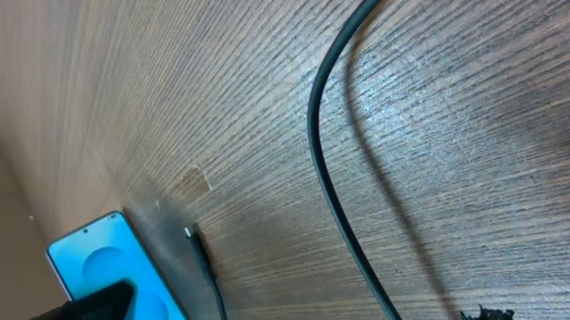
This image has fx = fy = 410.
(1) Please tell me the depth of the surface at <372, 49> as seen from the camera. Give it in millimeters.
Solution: ~127 mm.
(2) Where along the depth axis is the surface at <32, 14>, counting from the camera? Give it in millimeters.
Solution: ~365 mm.
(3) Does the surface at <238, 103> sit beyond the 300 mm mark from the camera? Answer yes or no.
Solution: No.
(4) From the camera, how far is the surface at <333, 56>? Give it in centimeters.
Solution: ~13.5 cm.
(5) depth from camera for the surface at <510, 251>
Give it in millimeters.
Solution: ~116 mm.
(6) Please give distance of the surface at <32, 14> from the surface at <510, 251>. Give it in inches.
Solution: ~16.3 in.
